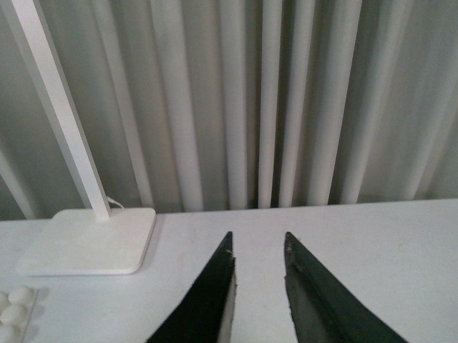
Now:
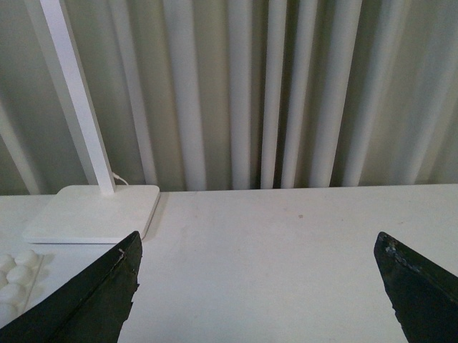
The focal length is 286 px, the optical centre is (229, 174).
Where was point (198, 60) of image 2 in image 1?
[191, 81]
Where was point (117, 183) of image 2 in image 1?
[111, 206]
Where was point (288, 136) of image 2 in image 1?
[285, 155]
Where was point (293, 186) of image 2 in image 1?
[291, 204]
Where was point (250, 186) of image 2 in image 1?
[247, 205]
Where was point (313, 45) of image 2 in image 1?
[308, 64]
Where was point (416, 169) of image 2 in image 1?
[416, 184]
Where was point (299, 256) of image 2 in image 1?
hidden
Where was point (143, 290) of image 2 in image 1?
[141, 327]
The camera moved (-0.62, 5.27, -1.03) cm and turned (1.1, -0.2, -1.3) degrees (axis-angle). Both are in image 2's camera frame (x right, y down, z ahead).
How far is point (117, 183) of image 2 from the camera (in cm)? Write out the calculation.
In image 1: (111, 206)
Lens distortion: small
Corrected for the turn = (111, 206) rotated by (-1.1, 0.2, 1.3) degrees = (111, 209)
Parallax in y = 209 - 183 = 26 px
Pixels from centre = 209 - 174 = 35 px
Depth = (focal length · move down - pixels from centre · move ahead) / parallax = (286 · 5.27 - 35 · (-1.03)) / 26 = (1507.22 - (-36.05)) / 26 = 1543.27 / 26 = 59.4 cm
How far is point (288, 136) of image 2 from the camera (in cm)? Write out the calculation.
In image 1: (285, 155)
Lens distortion: small
Corrected for the turn = (285, 155) rotated by (-1.1, 0.2, 1.3) degrees = (286, 162)
Parallax in y = 162 - 136 = 26 px
Pixels from centre = 162 - 174 = -12 px
Depth = (focal length · move down - pixels from centre · move ahead) / parallax = (286 · 5.27 - (-12) · (-1.03)) / 26 = (1507.22 - 12.36) / 26 = 1494.86 / 26 = 57.5 cm
